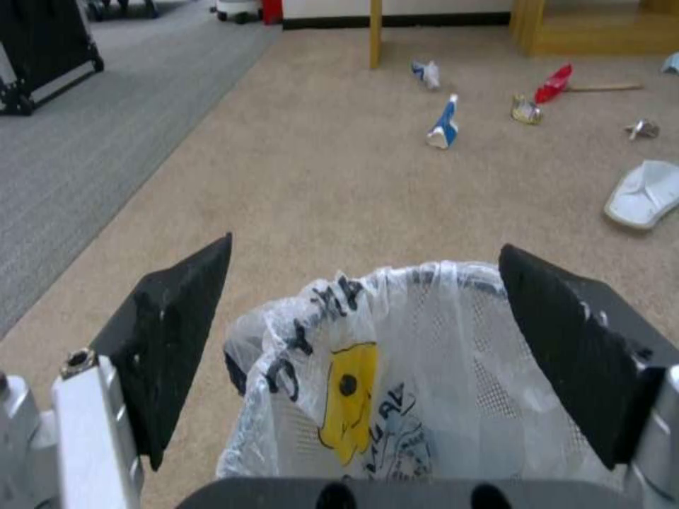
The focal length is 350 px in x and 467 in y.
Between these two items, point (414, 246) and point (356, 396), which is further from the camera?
point (414, 246)

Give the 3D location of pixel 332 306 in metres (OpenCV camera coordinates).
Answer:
(-0.004, 0.027, 0.254)

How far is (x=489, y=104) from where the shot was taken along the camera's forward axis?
1137 mm

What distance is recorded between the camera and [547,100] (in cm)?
112.8

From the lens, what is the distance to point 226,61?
1681 millimetres

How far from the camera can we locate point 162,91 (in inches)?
56.54

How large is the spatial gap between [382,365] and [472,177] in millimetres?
698

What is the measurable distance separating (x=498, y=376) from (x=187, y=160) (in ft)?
3.199

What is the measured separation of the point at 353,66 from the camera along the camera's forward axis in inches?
57.99

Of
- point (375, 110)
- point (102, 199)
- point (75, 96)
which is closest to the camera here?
point (102, 199)

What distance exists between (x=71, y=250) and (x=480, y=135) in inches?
41.82

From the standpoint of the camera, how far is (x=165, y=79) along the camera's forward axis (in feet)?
5.039

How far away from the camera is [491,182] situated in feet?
2.772

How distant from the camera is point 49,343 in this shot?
58.2 centimetres

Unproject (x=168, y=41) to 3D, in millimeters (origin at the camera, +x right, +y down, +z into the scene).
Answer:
(-1001, -958, 2015)

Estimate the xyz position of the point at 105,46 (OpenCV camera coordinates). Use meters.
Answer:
(-1.361, -0.925, 1.984)

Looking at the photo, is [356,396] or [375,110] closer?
[356,396]

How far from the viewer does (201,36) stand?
2054 mm

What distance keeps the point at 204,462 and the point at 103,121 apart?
47.05 inches

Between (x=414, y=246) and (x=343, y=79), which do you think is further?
(x=343, y=79)

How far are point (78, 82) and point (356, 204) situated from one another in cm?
148.8

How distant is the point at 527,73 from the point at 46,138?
5.702ft

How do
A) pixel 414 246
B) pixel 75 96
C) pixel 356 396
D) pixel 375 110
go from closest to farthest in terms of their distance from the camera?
pixel 356 396
pixel 414 246
pixel 375 110
pixel 75 96
